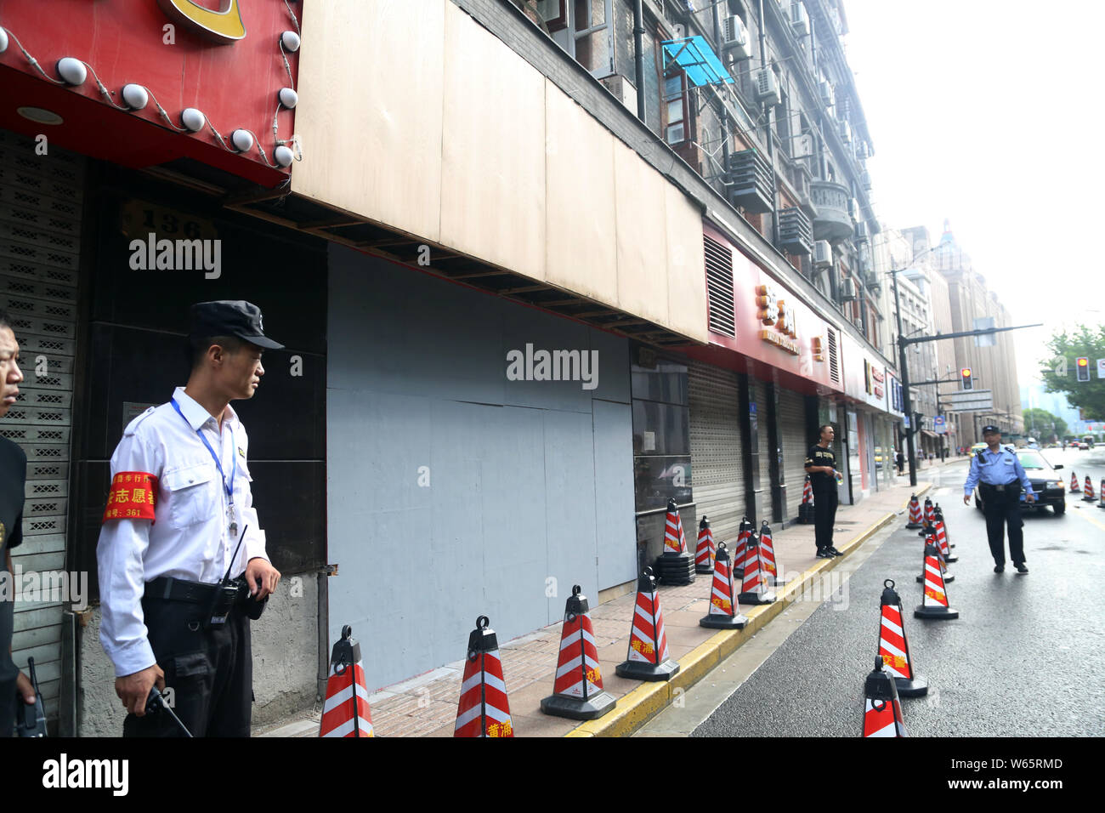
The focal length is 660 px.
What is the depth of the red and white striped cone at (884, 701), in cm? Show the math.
Edge pixels: (879, 655), (879, 737)
Actual size: about 37.5 cm
Size in pixels = 737 - 655 = 82 px
Depth = focal length * actual size / size in pixels = 660 * 37.5 / 82 = 301.8 cm
